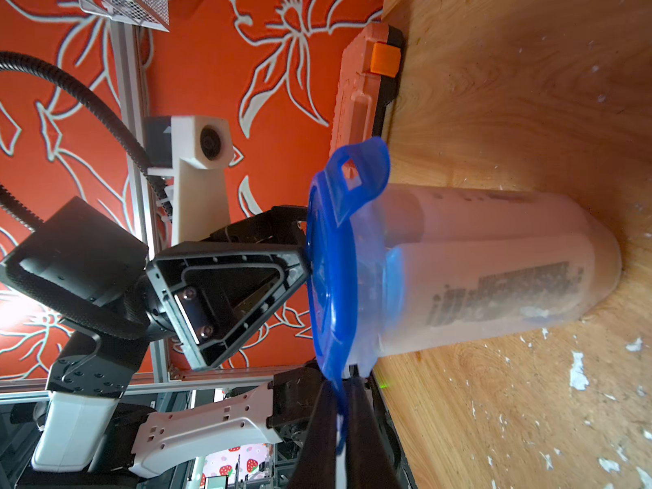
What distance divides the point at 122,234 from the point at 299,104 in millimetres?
434

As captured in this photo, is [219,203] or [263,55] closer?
[219,203]

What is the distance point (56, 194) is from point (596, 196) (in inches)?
30.21

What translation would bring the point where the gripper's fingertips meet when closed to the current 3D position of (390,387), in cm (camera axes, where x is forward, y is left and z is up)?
(28.1, -8.3, -13.5)

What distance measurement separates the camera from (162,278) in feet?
0.458

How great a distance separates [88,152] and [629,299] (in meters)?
0.728

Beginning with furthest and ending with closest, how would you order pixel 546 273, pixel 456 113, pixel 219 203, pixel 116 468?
pixel 116 468 → pixel 456 113 → pixel 219 203 → pixel 546 273

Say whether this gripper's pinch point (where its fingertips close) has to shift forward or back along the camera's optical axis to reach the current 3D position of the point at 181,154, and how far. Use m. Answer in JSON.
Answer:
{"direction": "forward", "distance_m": 0.060}

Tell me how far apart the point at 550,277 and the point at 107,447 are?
1.624 feet

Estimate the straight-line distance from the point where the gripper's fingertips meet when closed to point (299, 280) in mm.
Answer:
56

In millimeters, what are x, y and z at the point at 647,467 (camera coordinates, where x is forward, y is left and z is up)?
(116, -145, -94)

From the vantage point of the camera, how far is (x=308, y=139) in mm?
576

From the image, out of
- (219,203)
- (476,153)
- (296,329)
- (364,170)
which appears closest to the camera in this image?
(364,170)

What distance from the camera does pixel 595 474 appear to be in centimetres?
13.6

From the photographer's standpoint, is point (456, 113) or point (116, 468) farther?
point (116, 468)

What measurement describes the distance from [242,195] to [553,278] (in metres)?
0.567

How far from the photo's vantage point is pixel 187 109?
20.67 inches

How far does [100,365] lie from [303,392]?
227mm

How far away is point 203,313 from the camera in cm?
14.8

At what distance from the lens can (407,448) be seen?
1.059 ft

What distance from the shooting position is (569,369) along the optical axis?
15.0 cm

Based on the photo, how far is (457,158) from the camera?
25.6cm

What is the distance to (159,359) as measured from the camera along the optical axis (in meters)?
0.670

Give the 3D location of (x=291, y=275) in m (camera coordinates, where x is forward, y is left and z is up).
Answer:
(0.140, 0.017, -0.014)

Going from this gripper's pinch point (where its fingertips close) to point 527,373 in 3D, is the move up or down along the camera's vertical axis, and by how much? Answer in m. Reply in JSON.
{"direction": "down", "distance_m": 0.031}

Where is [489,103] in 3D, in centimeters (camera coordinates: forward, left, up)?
(21.8, -13.7, 11.0)

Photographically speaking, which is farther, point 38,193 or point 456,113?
point 38,193
